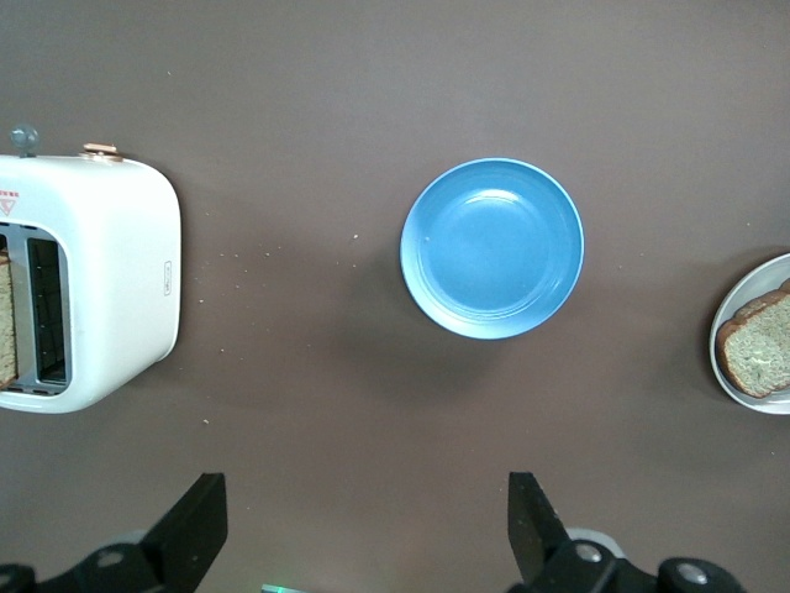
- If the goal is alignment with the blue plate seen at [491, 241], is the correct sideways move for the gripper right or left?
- Right
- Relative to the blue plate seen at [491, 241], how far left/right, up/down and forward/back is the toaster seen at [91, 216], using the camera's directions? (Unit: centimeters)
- Left by 35 centimetres, up by 0 centimetres and back by 15 centimetres
